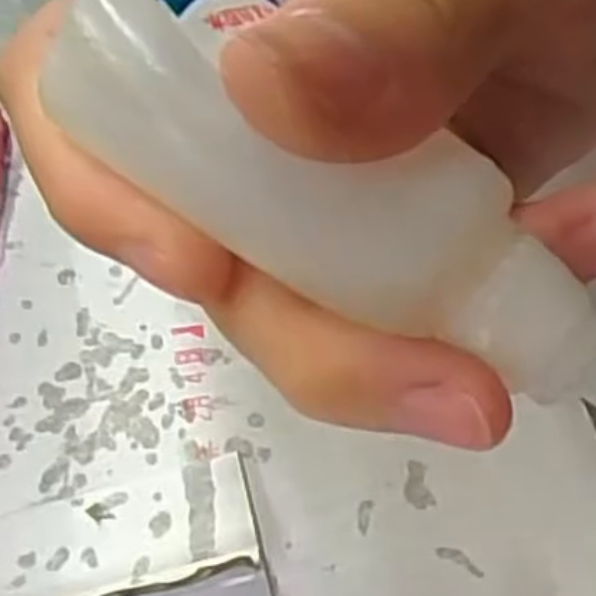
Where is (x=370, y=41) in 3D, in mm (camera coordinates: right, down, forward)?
(7, -26, 95)

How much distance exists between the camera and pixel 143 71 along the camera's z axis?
0.10 metres

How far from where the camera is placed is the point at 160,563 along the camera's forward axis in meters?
0.17

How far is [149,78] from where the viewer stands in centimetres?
10.1

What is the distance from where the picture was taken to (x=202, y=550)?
0.546 feet

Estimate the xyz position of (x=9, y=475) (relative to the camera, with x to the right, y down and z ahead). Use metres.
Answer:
(-0.052, 0.033, 0.181)

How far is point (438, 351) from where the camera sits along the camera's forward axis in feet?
0.34

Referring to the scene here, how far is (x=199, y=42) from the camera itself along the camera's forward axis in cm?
10.3

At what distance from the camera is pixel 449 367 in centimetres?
10.1

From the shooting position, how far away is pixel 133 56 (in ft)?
0.33

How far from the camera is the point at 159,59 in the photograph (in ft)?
0.33

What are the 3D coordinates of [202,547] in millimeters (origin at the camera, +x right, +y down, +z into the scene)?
(-16, 43, 167)
